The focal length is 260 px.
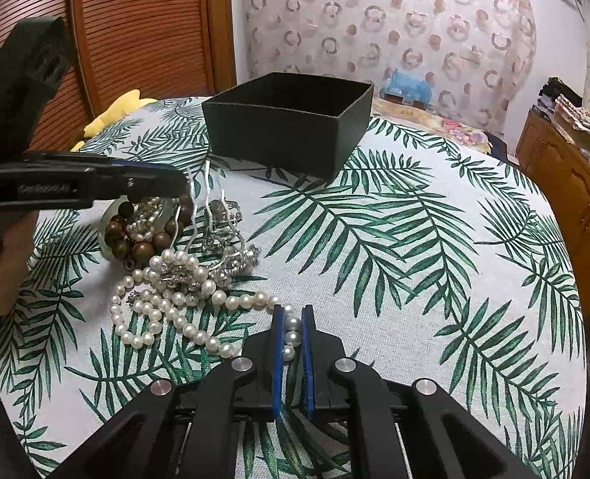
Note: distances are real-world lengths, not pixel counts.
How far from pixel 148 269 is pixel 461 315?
0.19 meters

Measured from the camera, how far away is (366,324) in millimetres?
126

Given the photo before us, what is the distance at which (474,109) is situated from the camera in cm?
140.1

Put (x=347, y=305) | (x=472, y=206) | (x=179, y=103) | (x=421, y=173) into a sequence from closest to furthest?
(x=347, y=305) → (x=472, y=206) → (x=421, y=173) → (x=179, y=103)

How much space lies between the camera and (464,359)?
107mm

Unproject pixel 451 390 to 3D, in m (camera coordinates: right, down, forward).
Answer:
(0.079, 0.075, 0.097)

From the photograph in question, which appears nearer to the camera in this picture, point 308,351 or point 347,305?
point 308,351

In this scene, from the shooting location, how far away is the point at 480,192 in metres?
0.20

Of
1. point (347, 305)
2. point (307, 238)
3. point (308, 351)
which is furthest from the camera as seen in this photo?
point (307, 238)

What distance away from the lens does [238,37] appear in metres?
1.76

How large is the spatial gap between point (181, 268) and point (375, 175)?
17.0cm

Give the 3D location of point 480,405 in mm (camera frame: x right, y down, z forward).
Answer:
(97, 84, 88)

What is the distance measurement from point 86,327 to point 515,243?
325 millimetres

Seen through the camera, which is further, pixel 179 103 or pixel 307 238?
pixel 179 103

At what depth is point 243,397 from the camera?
0.218ft

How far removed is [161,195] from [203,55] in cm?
137.6

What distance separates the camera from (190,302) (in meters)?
0.13

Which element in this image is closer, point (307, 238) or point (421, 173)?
point (307, 238)

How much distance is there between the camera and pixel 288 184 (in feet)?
0.68

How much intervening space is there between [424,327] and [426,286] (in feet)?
0.09

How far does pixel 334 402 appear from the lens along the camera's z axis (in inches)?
2.55

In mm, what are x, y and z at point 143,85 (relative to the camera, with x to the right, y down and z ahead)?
(-651, -675, 839)

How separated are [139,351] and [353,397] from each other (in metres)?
0.12
